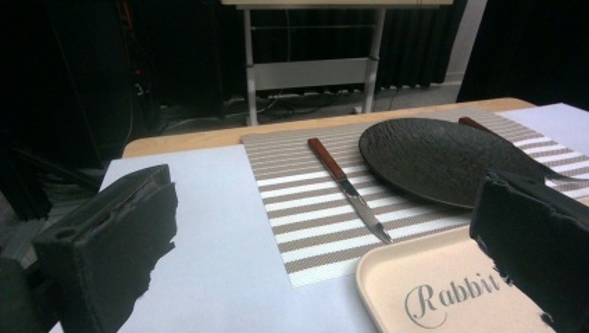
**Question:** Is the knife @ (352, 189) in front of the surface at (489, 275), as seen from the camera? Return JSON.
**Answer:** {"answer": false}

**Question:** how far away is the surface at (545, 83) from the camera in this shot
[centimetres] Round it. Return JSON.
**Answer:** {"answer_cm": 121}

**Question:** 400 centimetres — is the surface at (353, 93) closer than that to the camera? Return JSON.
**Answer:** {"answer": true}

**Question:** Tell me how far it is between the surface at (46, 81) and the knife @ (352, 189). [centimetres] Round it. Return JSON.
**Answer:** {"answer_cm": 121}

